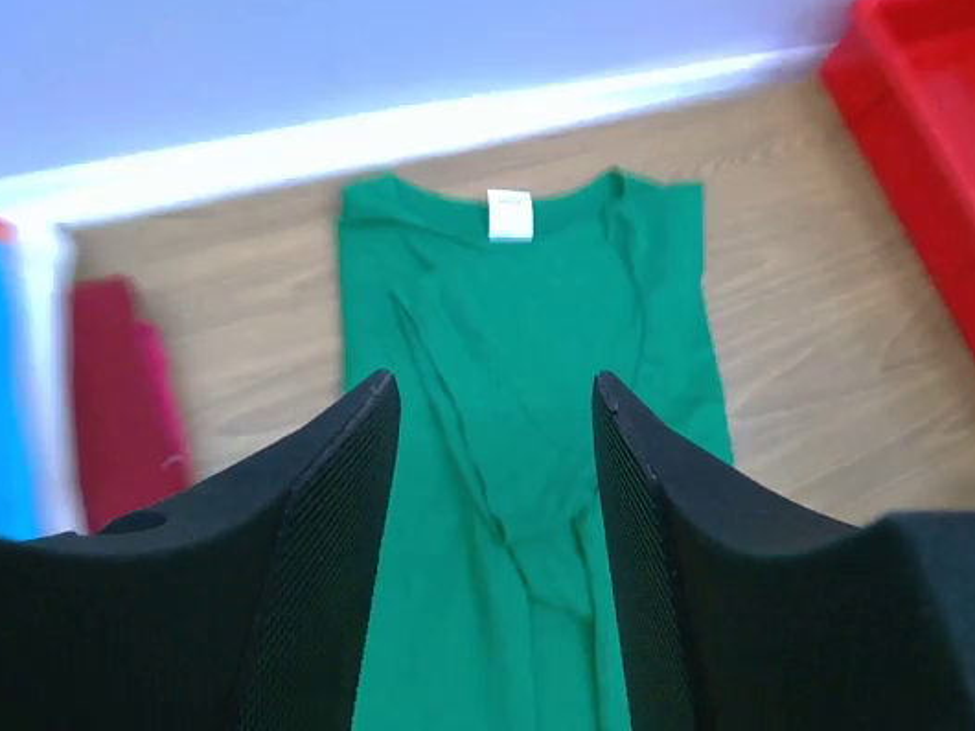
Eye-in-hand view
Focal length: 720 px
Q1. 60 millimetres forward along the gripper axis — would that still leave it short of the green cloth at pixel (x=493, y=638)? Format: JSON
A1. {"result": false}

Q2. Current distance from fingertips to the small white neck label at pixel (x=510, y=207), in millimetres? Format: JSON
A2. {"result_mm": 342}

